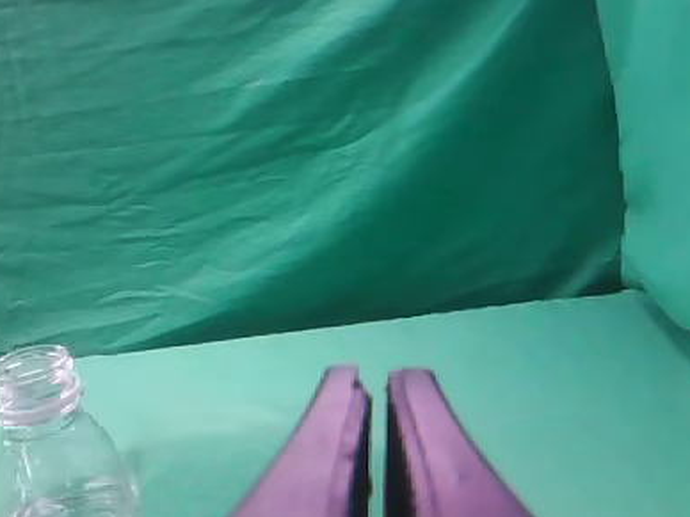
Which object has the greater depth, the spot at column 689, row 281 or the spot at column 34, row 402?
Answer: The spot at column 689, row 281, it's more distant.
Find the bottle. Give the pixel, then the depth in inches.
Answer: column 63, row 510, 13.6 inches
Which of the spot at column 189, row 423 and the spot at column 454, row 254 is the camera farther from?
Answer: Farther: the spot at column 454, row 254
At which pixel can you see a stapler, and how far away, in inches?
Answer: This photo doesn't show any stapler.
